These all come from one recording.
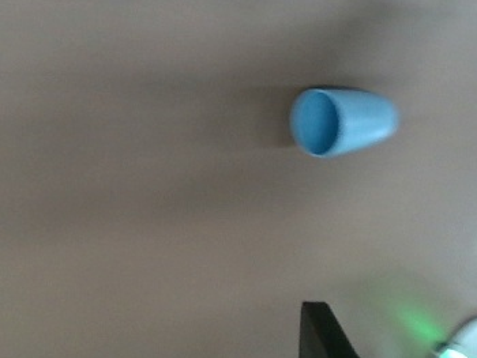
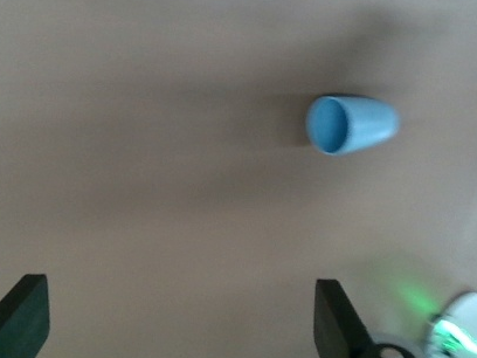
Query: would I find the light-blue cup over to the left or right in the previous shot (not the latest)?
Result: Right
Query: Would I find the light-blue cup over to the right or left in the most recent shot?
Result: Right
